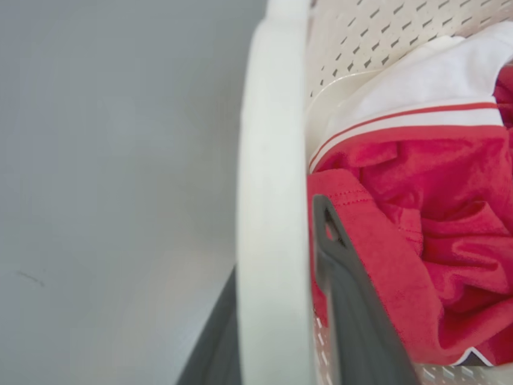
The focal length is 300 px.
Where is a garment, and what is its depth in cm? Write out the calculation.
Pixel: (504, 208)
Edges: (491, 26), (491, 364)
Size in pixels = 364 − 26 = 338 px
Actual size ≈ 16.7 cm
Depth = focal length × actual size ÷ size in pixels = 300 × 16.7 ÷ 338 = 14.8 cm
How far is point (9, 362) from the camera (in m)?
0.197
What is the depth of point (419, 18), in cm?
14.2
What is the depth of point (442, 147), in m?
0.143
